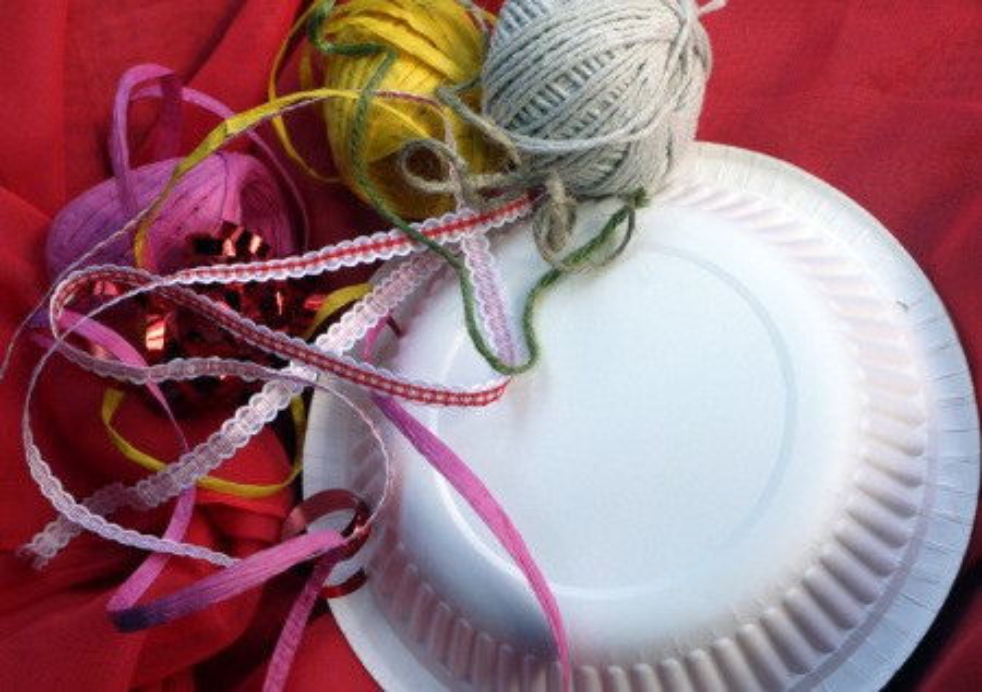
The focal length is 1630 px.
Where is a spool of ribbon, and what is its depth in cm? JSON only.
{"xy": [186, 204], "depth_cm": 46.9}
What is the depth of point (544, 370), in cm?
45.4
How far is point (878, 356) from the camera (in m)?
0.456
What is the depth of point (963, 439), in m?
0.454
